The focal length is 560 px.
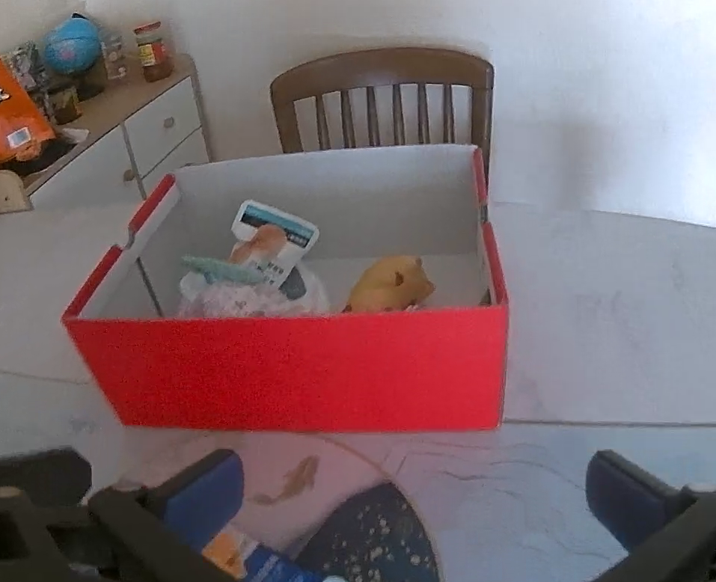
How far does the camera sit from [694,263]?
0.46 metres

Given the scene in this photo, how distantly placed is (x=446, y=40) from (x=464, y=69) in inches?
3.53

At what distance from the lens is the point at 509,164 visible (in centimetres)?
121.9

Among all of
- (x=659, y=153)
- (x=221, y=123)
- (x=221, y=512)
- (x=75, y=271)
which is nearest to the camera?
(x=221, y=512)

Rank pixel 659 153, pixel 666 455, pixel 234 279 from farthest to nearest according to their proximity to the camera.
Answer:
1. pixel 659 153
2. pixel 234 279
3. pixel 666 455

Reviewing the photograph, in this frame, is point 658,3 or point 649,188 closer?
point 658,3

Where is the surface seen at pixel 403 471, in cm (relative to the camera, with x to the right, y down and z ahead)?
(2.8, 11.4, 33.8)

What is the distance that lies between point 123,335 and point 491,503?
247mm

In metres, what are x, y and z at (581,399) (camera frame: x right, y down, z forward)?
(0.155, 0.075, 0.361)

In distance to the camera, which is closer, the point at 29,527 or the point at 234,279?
the point at 29,527

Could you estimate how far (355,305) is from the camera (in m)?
0.41

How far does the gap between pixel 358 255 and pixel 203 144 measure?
36.74 inches

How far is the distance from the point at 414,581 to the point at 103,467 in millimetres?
238

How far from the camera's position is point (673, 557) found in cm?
6.1

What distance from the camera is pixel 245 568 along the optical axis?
27.9 cm

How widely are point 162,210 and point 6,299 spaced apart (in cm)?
28.0

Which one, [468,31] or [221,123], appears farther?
[221,123]

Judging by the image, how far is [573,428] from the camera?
344 millimetres

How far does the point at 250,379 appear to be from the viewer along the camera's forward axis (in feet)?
1.11

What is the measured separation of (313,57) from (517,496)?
42.77 inches

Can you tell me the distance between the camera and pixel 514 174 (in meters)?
1.23

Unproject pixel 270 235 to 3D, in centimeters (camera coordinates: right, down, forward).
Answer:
(-7.2, -4.6, 45.5)

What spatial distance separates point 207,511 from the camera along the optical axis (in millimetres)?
111
